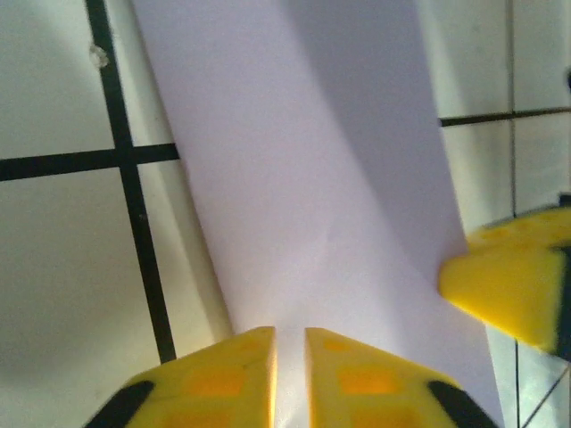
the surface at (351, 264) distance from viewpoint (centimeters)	12.2
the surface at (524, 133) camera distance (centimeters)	20.1
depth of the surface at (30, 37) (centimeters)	6.6
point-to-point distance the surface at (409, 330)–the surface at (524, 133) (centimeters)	14.2
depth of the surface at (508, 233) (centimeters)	14.3
